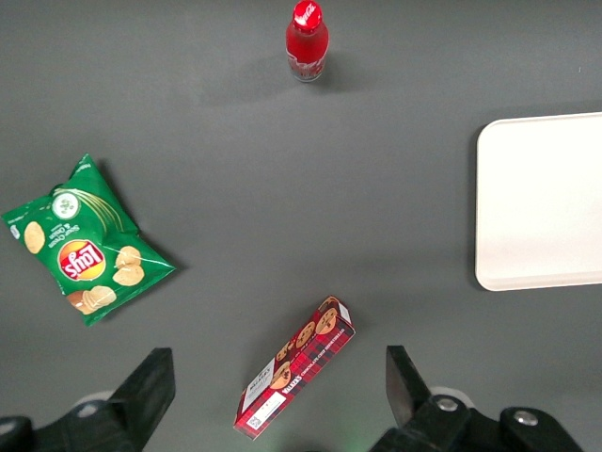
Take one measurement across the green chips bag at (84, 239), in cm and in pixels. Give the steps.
Real span ≈ 18.2 cm
Opposite edges: (50, 194), (129, 299)
Span in pixels = √((129 − 50)² + (299 − 194)²) = 131 px
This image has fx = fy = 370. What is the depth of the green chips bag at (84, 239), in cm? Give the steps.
Distance = focal length × real span ÷ span in pixels = 370 × 18.2 ÷ 131 = 51.4 cm
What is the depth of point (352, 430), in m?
0.645
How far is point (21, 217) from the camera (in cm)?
50.8
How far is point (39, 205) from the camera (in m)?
0.506
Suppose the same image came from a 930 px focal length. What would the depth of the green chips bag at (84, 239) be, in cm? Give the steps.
Distance = focal length × real span ÷ span in pixels = 930 × 18.2 ÷ 131 = 129.2 cm
